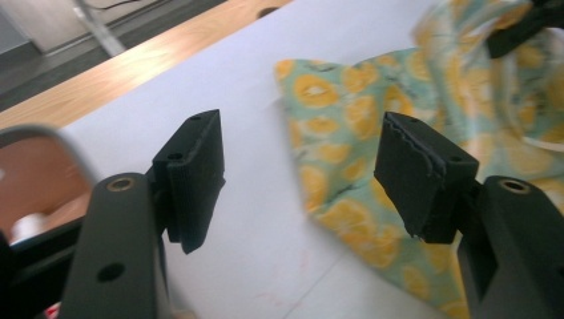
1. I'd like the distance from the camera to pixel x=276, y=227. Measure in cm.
25.6 centimetres
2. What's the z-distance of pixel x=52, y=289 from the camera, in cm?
6.8 centimetres
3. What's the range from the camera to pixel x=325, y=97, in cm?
29.0 centimetres
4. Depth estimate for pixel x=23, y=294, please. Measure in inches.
2.5 inches
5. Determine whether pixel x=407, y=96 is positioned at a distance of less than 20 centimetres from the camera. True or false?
false
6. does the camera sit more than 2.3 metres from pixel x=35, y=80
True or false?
false
